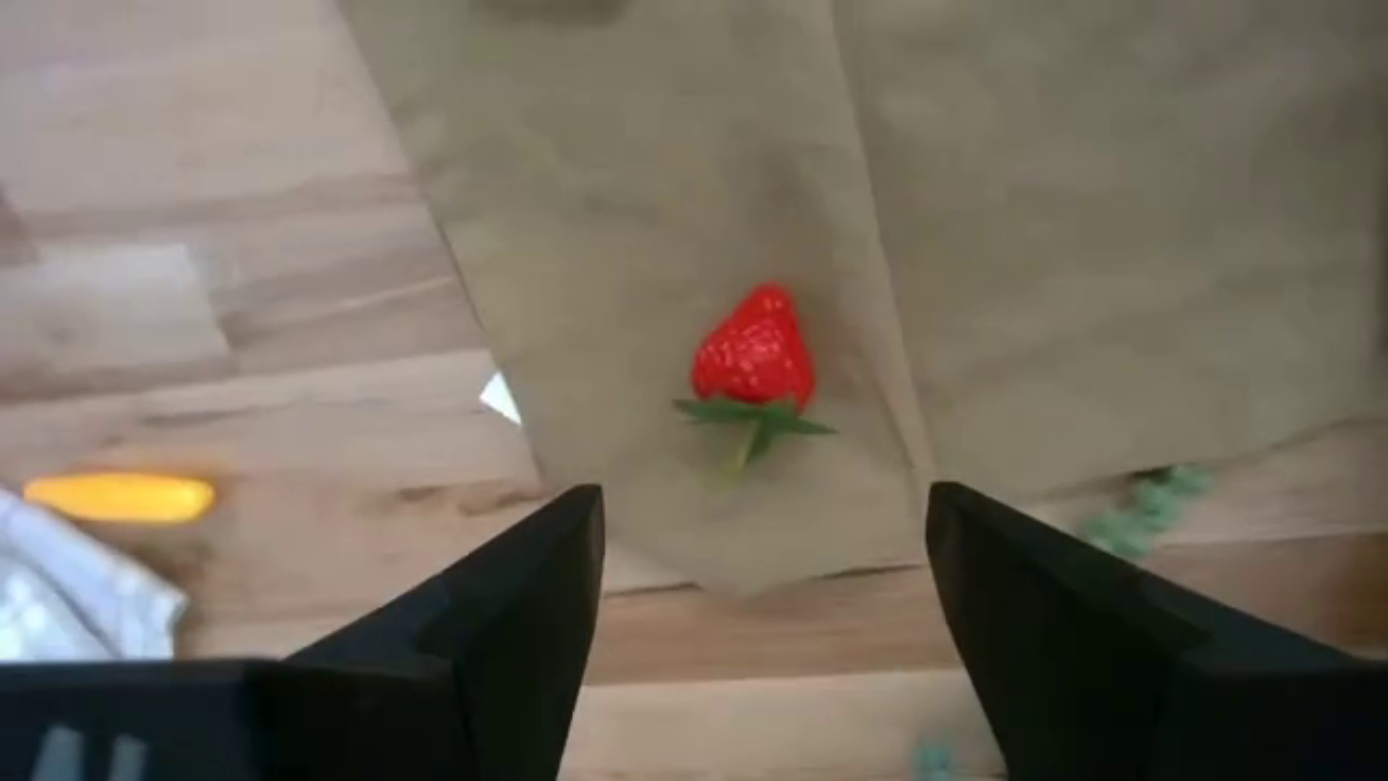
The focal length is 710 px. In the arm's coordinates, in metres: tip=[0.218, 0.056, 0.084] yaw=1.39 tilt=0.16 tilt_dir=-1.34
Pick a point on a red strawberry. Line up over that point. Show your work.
Red strawberry: at (755, 356)
Spot straight below the gripper: (794, 339)
Error right in the picture ≈ -0.009 m
Error up in the picture ≈ -0.004 m
Picture right, in the arm's axes = (cos(yaw), sin(yaw)) = (cos(1.39), sin(1.39)) = (0.180, 0.984)
Picture up, in the arm's axes = (-sin(yaw), cos(yaw)) = (-0.984, 0.180)
Move = error right * picture right + error up * picture up = -0.009 * (0.180, 0.984) + (-0.004) * (-0.984, 0.180) = (0.002, -0.010) m
Target = tip + move = (0.218, 0.056) + (0.002, -0.010) = (0.220, 0.046) m
Length of the move = sqrt(0.002^2 + (-0.010)^2) = 0.010 m
Lined up to begin with (within 0.02 m)? 0.010 < 0.02, so yes
